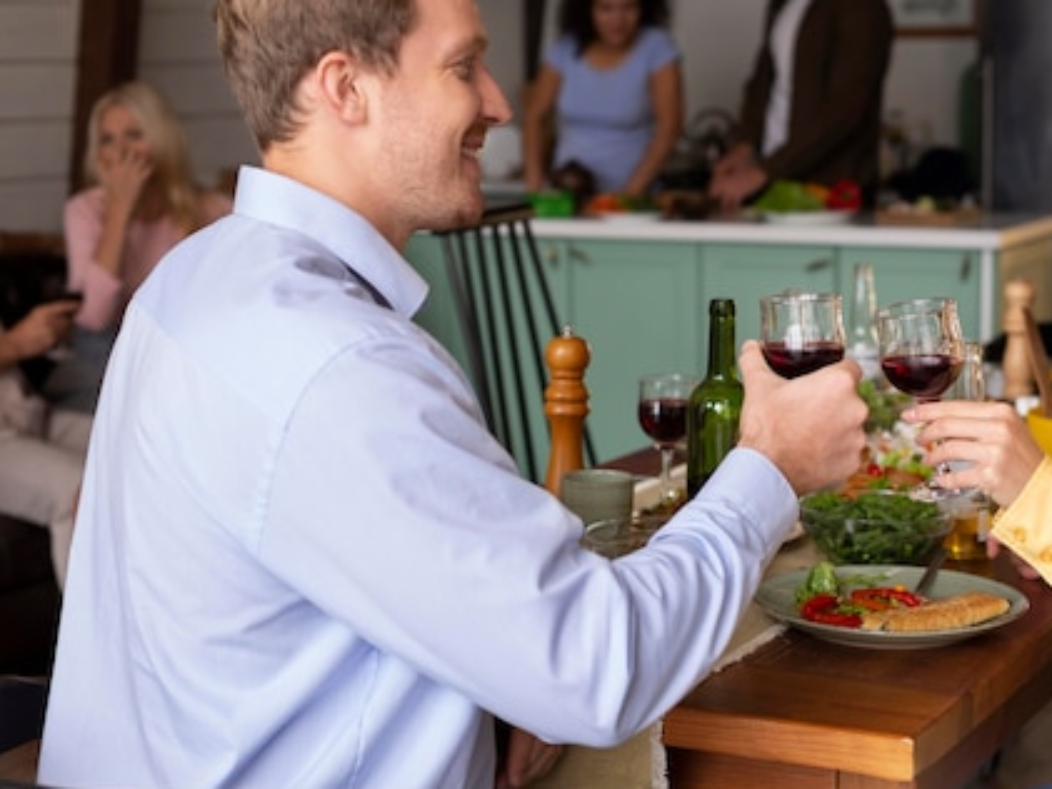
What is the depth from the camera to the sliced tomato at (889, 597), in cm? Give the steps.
Edge pixels: (851, 601), (919, 595)
True span across the view ≈ 7.0 cm
Apparent span = √((919 - 851)² + (601 - 595)²) = 68 px
Focal length ≈ 2080 px
Distance = focal length × true span / apparent span = 2080 × 7.0 / 68 = 214.1 cm
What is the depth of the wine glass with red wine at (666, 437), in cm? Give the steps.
Edge pixels: (678, 374), (660, 505)
True span across the view ≈ 16.5 cm
Apparent span = √((678 - 660)² + (505 - 374)²) = 132 px
Distance = focal length × true span / apparent span = 2080 × 16.5 / 132 = 260.0 cm
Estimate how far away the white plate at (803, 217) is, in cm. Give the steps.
Edge pixels: (764, 217), (852, 217)
True span across the view ≈ 25.5 cm
Apparent span = 852 - 764 = 88 px
Distance = focal length × true span / apparent span = 2080 × 25.5 / 88 = 602.7 cm
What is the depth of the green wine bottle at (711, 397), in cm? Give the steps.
Edge pixels: (720, 298), (696, 495)
True span across the view ≈ 23.3 cm
Apparent span = √((720 - 696)² + (495 - 298)²) = 198 px
Distance = focal length × true span / apparent span = 2080 × 23.3 / 198 = 244.8 cm
